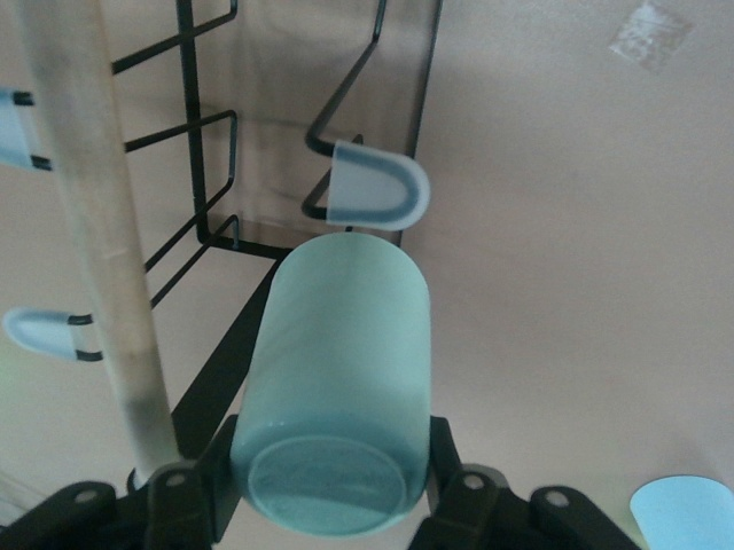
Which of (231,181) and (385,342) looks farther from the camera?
(231,181)

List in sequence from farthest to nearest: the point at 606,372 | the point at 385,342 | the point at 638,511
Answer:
1. the point at 638,511
2. the point at 606,372
3. the point at 385,342

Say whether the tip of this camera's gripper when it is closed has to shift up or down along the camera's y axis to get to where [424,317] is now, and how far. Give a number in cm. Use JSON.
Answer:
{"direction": "up", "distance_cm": 4.5}

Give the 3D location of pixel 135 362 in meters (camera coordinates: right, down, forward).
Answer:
(-0.062, 0.023, 0.117)

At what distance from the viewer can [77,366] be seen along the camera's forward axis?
15.54 inches

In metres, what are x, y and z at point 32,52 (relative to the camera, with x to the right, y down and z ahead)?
(-0.058, -0.039, 0.076)

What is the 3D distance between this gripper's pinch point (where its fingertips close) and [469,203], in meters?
0.16

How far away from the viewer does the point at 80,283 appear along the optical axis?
342 mm

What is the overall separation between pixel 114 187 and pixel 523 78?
20.3 cm

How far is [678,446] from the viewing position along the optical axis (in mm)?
337

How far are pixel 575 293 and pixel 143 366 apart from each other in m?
0.25

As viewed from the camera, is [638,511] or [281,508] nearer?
[281,508]

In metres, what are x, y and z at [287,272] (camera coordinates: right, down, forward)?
(-0.031, -0.002, 0.168)

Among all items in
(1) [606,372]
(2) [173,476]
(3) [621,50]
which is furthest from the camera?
(1) [606,372]

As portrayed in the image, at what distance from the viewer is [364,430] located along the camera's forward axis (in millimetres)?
111

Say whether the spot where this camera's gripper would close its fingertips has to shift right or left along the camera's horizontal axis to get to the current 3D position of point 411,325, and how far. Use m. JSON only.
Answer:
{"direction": "right", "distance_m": 0.024}

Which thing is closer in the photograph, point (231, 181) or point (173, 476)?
point (173, 476)

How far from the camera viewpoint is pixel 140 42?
0.790 feet

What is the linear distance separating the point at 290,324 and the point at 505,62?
0.17 meters

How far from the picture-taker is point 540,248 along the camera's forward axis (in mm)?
270

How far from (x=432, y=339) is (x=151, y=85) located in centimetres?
24.0

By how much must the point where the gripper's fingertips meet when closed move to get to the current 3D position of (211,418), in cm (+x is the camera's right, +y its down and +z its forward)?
(-5.1, -0.4, 1.0)

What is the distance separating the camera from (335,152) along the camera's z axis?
105 mm

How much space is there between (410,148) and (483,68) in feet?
0.18

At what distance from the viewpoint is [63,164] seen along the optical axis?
86 millimetres

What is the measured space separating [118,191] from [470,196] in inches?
7.98

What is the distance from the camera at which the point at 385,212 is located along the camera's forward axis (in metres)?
0.11
